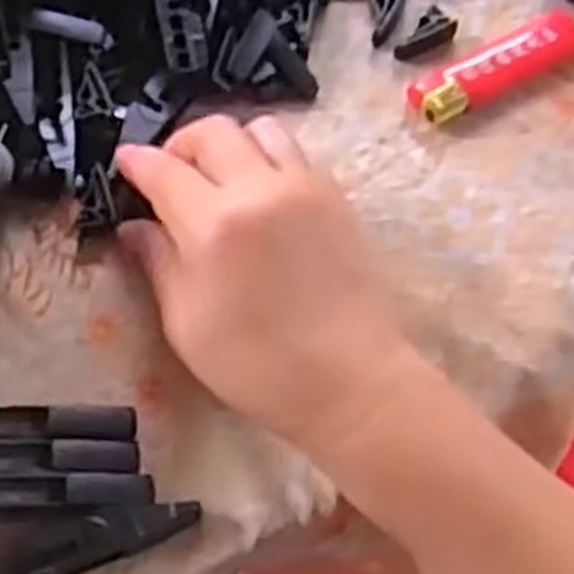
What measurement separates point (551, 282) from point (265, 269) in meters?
0.13

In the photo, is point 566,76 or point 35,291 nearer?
point 35,291

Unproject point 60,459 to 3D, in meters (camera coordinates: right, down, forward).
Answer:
(-0.076, 0.058, 0.332)

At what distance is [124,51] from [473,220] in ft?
0.51

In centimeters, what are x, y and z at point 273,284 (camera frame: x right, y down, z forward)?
(-0.4, -0.1, 32.6)

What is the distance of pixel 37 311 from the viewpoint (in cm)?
36.9

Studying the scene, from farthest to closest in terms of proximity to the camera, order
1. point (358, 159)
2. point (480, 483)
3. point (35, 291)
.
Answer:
point (358, 159)
point (35, 291)
point (480, 483)

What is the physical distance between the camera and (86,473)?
1.098 feet

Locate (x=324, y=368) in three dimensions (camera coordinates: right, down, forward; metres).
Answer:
(0.012, 0.026, 0.325)

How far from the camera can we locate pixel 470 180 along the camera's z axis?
40.9 cm

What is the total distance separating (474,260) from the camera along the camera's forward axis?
0.40 m

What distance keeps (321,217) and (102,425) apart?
103 millimetres

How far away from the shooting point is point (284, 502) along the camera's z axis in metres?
0.34

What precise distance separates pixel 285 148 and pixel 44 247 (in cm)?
10.0

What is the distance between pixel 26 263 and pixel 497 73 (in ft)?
0.68

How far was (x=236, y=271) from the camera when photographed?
0.33 m

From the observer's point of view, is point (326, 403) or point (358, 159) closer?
point (326, 403)

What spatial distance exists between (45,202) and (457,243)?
0.16 meters

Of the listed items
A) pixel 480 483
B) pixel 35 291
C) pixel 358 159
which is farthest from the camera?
pixel 358 159

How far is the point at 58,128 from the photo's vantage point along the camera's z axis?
39.0cm

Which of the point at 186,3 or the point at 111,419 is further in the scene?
the point at 186,3

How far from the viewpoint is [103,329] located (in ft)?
1.21

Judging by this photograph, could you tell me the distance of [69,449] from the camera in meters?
0.34
